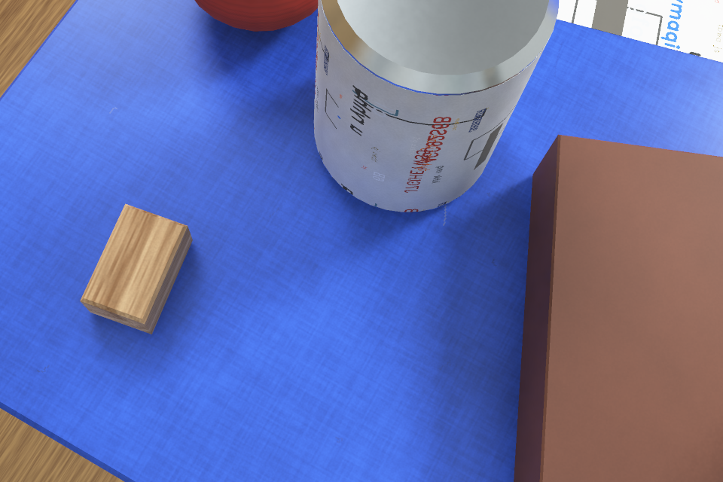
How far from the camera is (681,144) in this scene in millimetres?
388

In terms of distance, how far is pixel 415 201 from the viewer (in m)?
0.354

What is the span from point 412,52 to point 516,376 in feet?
0.470

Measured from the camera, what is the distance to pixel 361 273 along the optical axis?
36.1 centimetres

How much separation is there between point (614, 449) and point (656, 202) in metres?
0.092

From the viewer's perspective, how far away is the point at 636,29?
0.404m

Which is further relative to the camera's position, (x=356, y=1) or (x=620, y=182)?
(x=620, y=182)

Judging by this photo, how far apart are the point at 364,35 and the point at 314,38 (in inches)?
5.03

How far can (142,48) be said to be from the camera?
0.385 meters

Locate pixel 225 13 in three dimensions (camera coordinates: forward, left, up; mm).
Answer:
(358, 53, 89)

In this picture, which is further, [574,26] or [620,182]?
[574,26]

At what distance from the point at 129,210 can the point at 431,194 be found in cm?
11.3

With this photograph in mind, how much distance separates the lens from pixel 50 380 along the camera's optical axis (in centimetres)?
34.0

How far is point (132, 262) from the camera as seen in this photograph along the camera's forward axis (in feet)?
1.102

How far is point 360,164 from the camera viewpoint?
0.334m

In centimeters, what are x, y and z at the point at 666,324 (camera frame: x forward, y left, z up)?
(32.0, -10.6, -2.9)
